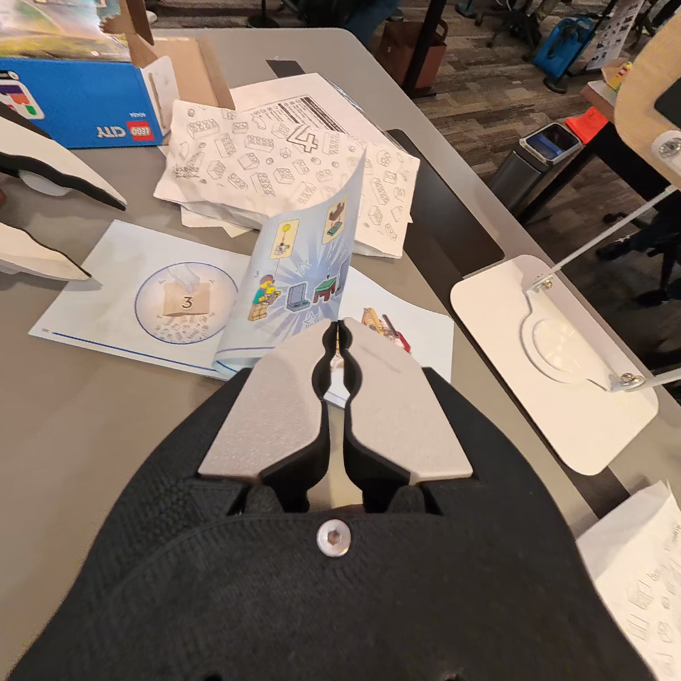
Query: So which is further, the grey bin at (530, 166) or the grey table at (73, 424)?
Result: The grey bin
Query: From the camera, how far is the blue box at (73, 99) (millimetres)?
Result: Roughly 264 mm
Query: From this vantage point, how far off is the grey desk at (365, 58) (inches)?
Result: Roughly 19.3 in
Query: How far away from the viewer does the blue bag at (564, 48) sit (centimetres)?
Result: Roughly 257.5 cm
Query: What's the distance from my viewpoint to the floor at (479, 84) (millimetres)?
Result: Roughly 2393 mm
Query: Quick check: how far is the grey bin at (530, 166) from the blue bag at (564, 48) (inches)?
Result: Roughly 91.9 in
